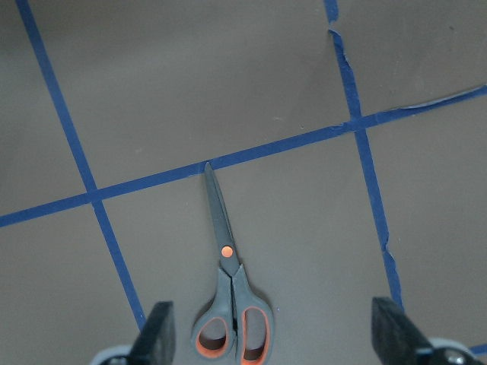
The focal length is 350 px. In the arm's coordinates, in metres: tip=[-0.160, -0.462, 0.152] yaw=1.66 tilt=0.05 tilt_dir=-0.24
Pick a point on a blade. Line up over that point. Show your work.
Blade: at (224, 236)
Going straight down, the gripper lands at: (262, 221)
Error right in the picture ≈ -0.035 m
Error up in the picture ≈ -0.011 m
Picture right, in the arm's axes = (cos(yaw), sin(yaw)) = (cos(1.66), sin(1.66)) = (-0.089, 0.996)
Picture up, in the arm's axes = (-sin(yaw), cos(yaw)) = (-0.996, -0.089)
Move = error right × picture right + error up × picture up = -0.035 × (-0.089, 0.996) + (-0.011) × (-0.996, -0.089) = (0.014, -0.034) m
Goal = tip + move = (-0.160, -0.462) + (0.014, -0.034) = (-0.146, -0.496) m
Distance to move = √(0.014² + (-0.034)²) = 0.037 m
Lined up before moving (within 0.02 m)? 0.037 ≥ 0.02, so no
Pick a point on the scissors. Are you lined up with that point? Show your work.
Scissors: at (236, 299)
Going straight down, the gripper lands at: (262, 221)
Error right in the picture ≈ -0.025 m
Error up in the picture ≈ -0.070 m
Picture right, in the arm's axes = (cos(yaw), sin(yaw)) = (cos(1.66), sin(1.66)) = (-0.089, 0.996)
Picture up, in the arm's axes = (-sin(yaw), cos(yaw)) = (-0.996, -0.089)
Move = error right × picture right + error up × picture up = -0.025 × (-0.089, 0.996) + (-0.070) × (-0.996, -0.089) = (0.072, -0.019) m
Goal = tip + move = (-0.160, -0.462) + (0.072, -0.019) = (-0.088, -0.481) m
Distance to move = √(0.072² + (-0.019)²) = 0.074 m
Lined up (within 0.02 m)? 0.074 ≥ 0.02, so no
